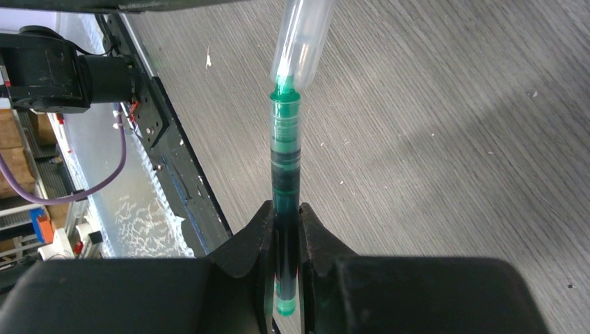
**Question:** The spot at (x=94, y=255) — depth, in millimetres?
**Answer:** 769

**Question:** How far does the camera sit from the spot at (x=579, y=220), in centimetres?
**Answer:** 15.1

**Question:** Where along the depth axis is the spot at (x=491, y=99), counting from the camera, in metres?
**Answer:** 0.164

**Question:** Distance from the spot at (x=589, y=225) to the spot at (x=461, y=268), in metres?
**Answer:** 0.175

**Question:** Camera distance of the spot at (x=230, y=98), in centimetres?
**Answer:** 31.0

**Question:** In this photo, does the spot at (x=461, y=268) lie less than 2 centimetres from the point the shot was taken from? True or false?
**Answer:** false

